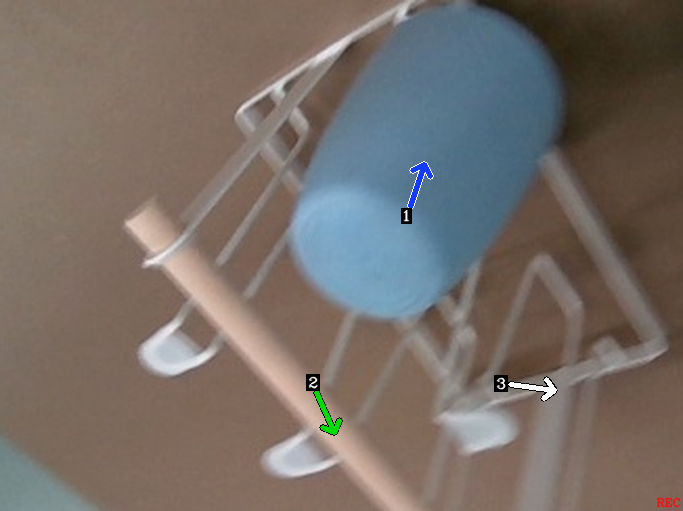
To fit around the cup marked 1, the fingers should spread 7.2 cm.
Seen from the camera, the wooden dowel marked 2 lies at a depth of 29.5 cm.
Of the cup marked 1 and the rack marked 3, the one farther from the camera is the rack.
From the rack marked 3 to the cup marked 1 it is 23.7 cm.
